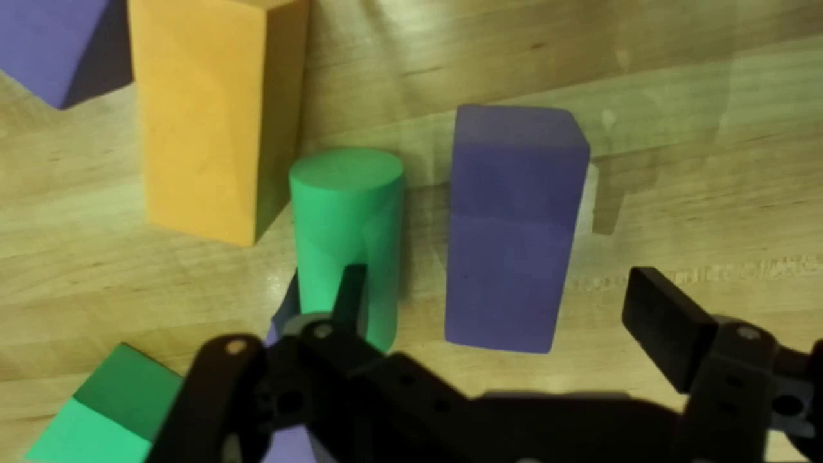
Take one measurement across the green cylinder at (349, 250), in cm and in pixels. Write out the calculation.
True size ~ 3.4 cm
Opposite edges: (296, 250), (399, 250)
Apparent size = 399 - 296 = 103 px
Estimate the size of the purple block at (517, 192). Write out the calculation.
True size ~ 7.9 cm
Opposite edges: (505, 349), (525, 108)
Apparent size = sqrt((525 - 505)**2 + (349 - 108)**2) = 242 px
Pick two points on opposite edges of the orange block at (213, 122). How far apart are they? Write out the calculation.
True size ~ 4.7 cm
Opposite edges: (141, 122), (298, 122)
Apparent size = 298 - 141 = 157 px
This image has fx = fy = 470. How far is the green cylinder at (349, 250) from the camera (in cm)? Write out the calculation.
Depth = focal length * true size / apparent size = 470 * 3.4 / 103 = 15.5 cm
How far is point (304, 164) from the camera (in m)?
0.16
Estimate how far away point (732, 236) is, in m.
0.17
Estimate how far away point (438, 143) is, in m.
0.17
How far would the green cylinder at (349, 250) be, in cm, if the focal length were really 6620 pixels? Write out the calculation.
Depth = focal length * true size / apparent size = 6620 * 3.4 / 103 = 218.5 cm
